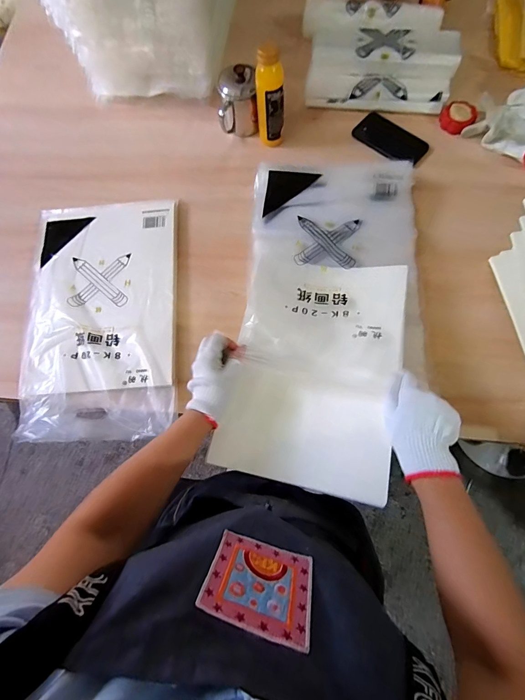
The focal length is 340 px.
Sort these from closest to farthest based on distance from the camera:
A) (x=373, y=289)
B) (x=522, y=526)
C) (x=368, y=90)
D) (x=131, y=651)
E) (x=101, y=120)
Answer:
(x=131, y=651), (x=373, y=289), (x=368, y=90), (x=101, y=120), (x=522, y=526)

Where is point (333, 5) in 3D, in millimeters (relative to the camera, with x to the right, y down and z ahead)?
(153, -744, 737)

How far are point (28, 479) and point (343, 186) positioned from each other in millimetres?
1471

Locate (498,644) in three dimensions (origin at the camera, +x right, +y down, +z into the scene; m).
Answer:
(0.207, 0.257, 0.298)

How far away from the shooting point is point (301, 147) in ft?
2.317

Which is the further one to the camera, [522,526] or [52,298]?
[522,526]

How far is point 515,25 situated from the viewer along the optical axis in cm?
74.0

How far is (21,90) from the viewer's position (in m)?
0.742

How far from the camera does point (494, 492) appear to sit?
1269 mm

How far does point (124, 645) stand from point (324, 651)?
0.418ft

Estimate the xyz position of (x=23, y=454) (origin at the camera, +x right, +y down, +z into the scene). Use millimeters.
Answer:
(-916, 398, 1306)

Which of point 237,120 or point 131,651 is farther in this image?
point 237,120

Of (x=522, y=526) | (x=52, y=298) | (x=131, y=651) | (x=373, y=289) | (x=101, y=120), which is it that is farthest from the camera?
(x=522, y=526)

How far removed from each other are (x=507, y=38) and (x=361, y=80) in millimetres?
350

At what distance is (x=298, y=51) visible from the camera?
79.9 centimetres

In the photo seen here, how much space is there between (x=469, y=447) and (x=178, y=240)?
1.274 meters

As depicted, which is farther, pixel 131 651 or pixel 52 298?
pixel 52 298

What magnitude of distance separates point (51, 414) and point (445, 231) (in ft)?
2.537

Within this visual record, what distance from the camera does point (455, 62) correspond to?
25.66 inches

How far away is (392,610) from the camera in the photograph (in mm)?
1160

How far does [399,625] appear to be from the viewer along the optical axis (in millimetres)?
1123

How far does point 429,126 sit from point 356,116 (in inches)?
5.99

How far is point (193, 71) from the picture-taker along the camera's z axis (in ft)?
2.339
